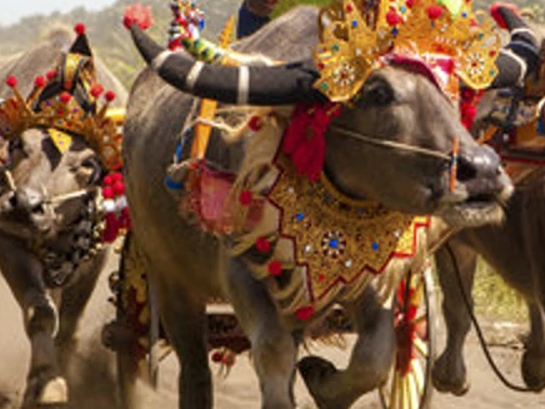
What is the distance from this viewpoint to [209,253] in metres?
6.51

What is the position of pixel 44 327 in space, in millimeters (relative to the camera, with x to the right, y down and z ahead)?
(-1208, 648, 8011)

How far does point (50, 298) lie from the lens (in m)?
8.75

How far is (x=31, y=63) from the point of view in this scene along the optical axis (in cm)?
959

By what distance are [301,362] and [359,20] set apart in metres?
1.48

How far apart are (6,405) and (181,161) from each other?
10.7ft

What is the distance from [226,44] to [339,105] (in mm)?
1183

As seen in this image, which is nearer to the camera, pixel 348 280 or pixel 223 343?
pixel 348 280

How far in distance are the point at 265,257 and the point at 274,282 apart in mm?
121

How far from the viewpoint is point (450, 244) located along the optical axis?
8.25 meters

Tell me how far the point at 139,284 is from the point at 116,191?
25.2 inches

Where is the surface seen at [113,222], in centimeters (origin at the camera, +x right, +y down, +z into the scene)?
(-88, 10, 832)

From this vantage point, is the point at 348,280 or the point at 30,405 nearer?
the point at 348,280

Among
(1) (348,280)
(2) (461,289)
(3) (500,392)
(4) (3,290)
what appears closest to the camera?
(1) (348,280)

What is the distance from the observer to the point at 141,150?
278 inches

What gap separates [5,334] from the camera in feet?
38.3

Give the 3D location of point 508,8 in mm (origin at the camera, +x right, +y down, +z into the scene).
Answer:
(1023, -852, 6525)

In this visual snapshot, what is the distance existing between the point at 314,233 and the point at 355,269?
8.4 inches

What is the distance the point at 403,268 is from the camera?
6.16 meters

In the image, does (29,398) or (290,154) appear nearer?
(290,154)

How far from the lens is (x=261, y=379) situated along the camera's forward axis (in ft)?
19.5

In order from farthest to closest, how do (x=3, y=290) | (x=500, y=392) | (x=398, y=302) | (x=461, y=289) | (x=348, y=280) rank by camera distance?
(x=3, y=290) > (x=500, y=392) > (x=461, y=289) > (x=398, y=302) > (x=348, y=280)

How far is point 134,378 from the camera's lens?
8.08 metres
